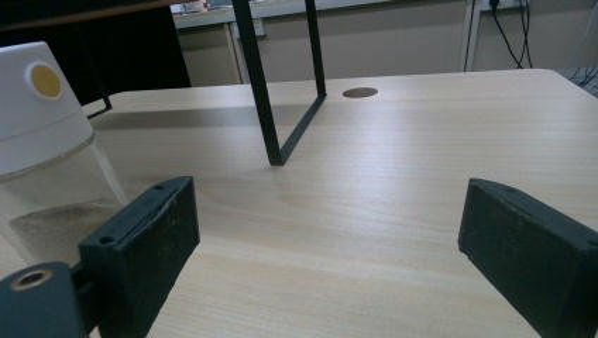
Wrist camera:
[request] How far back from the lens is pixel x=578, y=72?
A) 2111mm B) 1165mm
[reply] B)
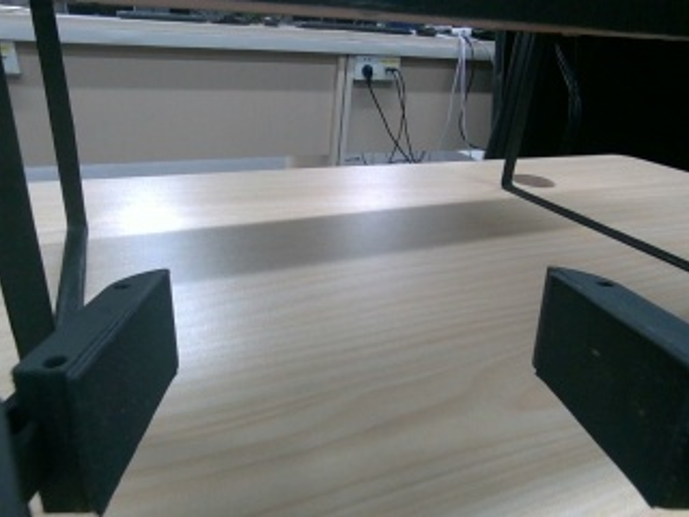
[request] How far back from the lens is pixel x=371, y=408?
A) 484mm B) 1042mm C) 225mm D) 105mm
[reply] C)
